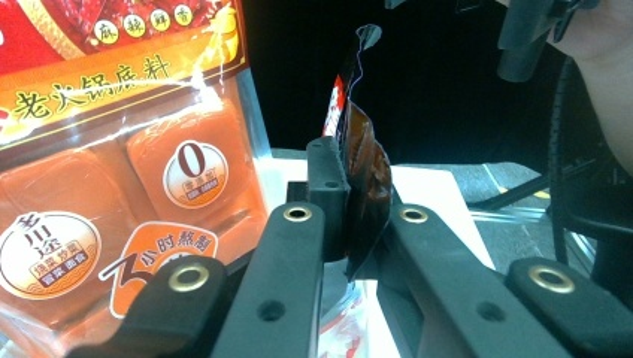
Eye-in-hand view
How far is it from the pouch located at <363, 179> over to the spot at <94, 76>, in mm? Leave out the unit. 119
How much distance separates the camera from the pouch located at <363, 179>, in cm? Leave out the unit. 8.5
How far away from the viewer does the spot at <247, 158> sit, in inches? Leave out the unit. 7.5
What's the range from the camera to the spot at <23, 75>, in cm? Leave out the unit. 11.6
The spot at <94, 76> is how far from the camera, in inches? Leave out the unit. 5.1
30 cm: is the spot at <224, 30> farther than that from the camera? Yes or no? no
